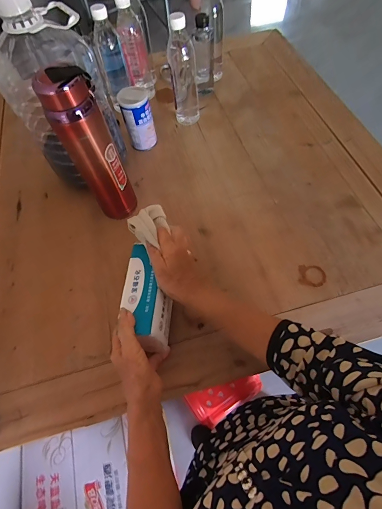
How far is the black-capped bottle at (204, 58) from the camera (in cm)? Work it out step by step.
Opposite edges: (202, 12), (202, 94)
Actual size ≈ 20.8 cm
Size in pixels = 94 - 12 = 82 px
Focal length ≈ 290 px
Depth = focal length * actual size / size in pixels = 290 * 20.8 / 82 = 73.6 cm
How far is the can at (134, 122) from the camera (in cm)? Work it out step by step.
Opposite edges: (130, 86), (145, 151)
Actual size ≈ 15.5 cm
Size in pixels = sqrt((145 - 130)^2 + (151 - 86)^2) = 67 px
Depth = focal length * actual size / size in pixels = 290 * 15.5 / 67 = 67.1 cm
